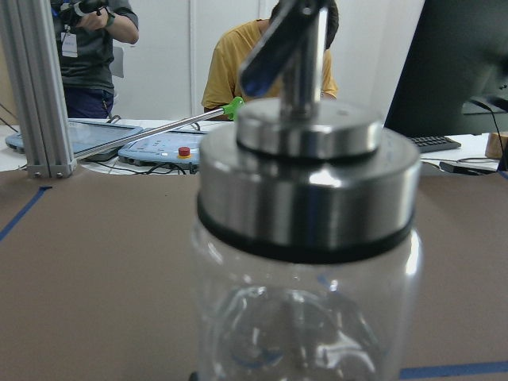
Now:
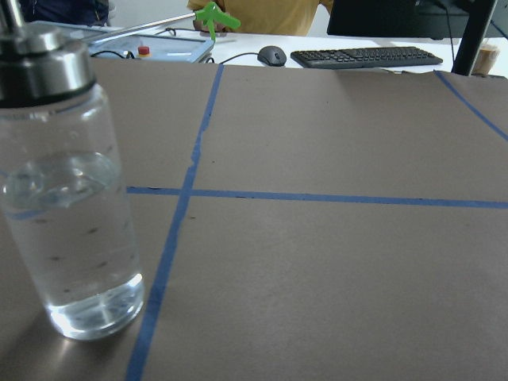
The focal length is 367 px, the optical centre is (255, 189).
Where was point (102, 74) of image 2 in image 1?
[182, 198]
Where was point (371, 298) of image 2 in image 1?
out of view
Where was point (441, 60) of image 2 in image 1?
[459, 144]
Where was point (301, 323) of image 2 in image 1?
out of view
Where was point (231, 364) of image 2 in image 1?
out of view
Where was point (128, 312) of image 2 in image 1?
out of view
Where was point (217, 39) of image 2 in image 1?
hidden
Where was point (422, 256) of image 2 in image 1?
out of view
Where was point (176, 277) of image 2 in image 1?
out of view
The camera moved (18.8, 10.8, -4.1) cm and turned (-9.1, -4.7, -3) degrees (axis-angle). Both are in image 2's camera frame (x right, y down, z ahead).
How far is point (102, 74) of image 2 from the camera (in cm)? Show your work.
Same point in image 1: (182, 198)
Lens distortion: small
Without the rotation = (182, 198) rotated by (9.1, 4.7, 3) degrees = (214, 137)
Parallax in x = 214 − 102 = 112 px
Pixels from centre = 214 − 255 = -41 px
Depth = (focal length × move right − pixels from centre × move ahead) / parallax = (367 × 18.8 − (-41) × (-4.1)) / 112 = (6899.6 − 168.1) / 112 = 6731.5 / 112 = 60.1 cm
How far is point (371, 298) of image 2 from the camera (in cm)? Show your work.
Same point in image 1: out of view, so can't triangulate
Depth ≈ 26.2 cm
